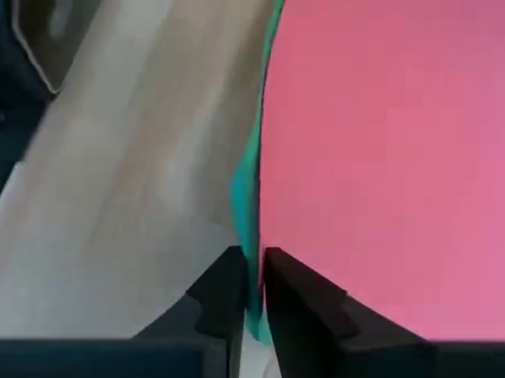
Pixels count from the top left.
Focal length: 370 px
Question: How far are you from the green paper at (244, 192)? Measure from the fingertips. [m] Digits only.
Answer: 0.024

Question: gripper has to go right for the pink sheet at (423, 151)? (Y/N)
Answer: Y

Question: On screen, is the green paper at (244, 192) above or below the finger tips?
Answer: above

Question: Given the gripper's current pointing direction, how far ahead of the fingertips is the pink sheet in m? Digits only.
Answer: 0.026

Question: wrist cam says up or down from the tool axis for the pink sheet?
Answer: up

